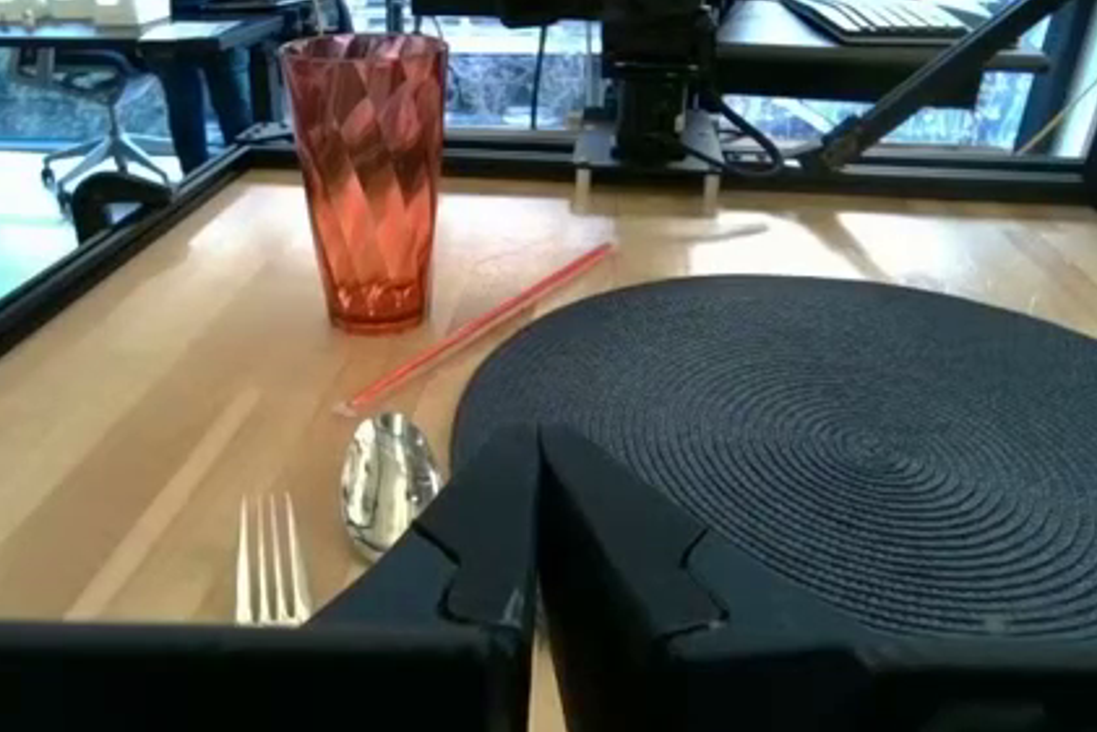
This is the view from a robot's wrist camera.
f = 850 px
Shove the red straw seen at 598,253 toward the spoon seen at 389,480: does it go right or left in this picture?
left
If the spoon seen at 389,480 were pushed straight away from the red straw seen at 598,253, which way would it move from the camera's view, right or left?
left
Someone ordered these by distance from the lens, farthest first: the red straw seen at 598,253, then the spoon seen at 389,480. Is that wrong or correct?
correct
If a sensor reports each object's distance from the lens in meters, which reading would be higher, the spoon seen at 389,480 or the red straw seen at 598,253?
the red straw
Which way should the cup seen at 366,76 slide to get farther from the centre of the photo, right or left?
left
